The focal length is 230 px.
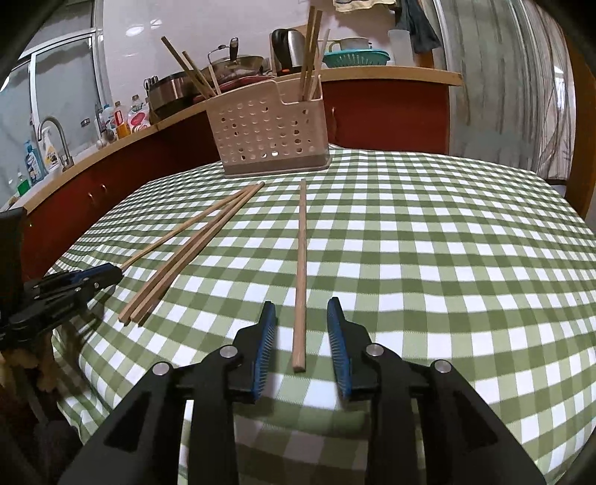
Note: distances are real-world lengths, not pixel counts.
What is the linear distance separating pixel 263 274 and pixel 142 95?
1.499 m

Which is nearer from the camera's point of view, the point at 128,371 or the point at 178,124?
the point at 128,371

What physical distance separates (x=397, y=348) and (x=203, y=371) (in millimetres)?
92

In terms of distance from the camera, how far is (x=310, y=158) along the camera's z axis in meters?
0.317

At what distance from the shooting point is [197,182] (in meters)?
0.405

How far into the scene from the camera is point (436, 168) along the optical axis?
281mm

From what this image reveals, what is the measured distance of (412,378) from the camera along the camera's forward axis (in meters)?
0.065

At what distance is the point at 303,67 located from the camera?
0.721 ft

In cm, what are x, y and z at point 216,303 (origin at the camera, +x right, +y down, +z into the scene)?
(-5.9, 3.6, 15.1)

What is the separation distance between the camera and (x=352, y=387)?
64 millimetres

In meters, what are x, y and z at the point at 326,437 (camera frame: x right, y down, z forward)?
(0.012, 0.081, 0.075)

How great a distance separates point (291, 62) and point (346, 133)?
36.7 cm

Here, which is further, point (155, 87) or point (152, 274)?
point (155, 87)

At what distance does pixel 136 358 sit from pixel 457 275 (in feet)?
0.765

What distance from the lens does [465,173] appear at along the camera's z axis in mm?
264

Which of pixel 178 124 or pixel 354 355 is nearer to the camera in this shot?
pixel 354 355

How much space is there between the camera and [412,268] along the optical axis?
146mm
